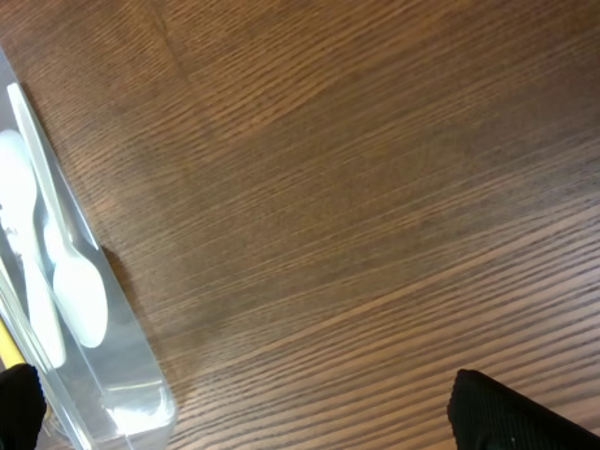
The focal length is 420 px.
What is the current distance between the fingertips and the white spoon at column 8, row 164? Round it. 0.24 m.
